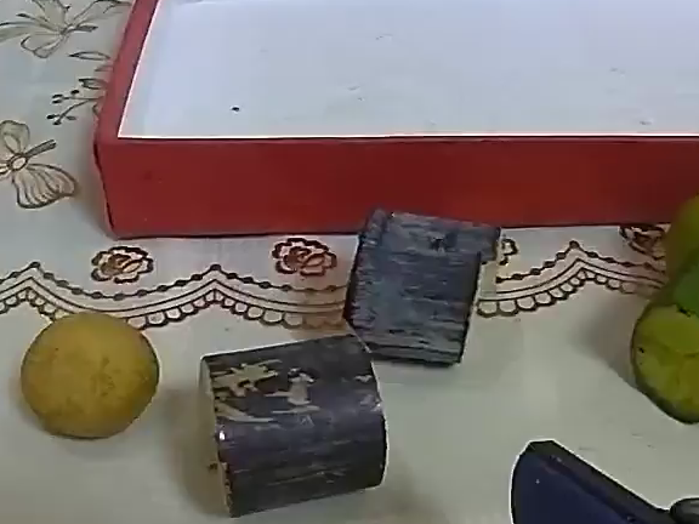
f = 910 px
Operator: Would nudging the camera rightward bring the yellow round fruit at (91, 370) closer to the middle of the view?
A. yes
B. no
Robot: B.
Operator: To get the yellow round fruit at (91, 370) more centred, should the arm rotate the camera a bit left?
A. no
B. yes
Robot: B.
